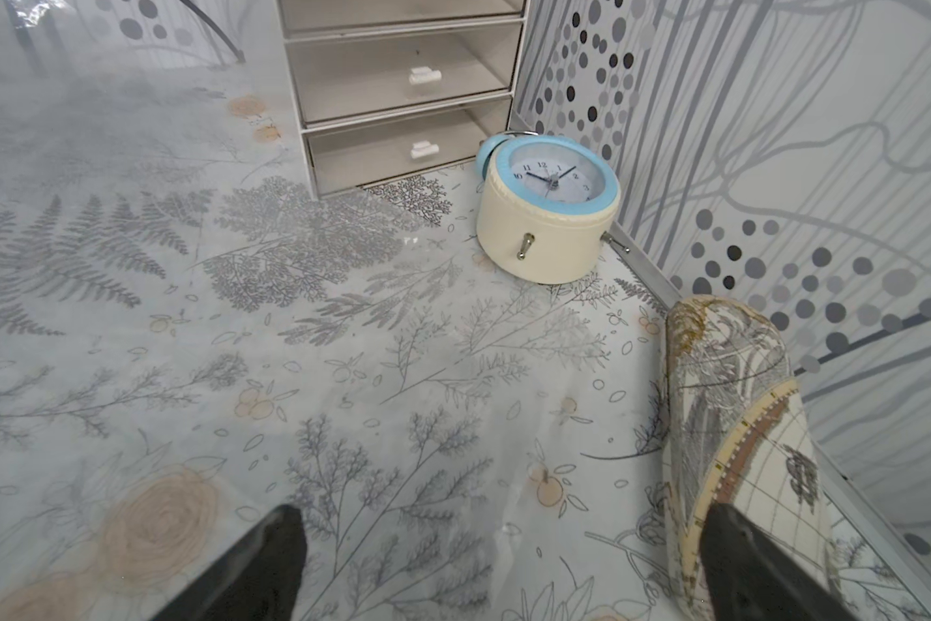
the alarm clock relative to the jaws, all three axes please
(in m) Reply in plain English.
To get to the alarm clock: 0.027 m right, 0.015 m up and 0.200 m forward.

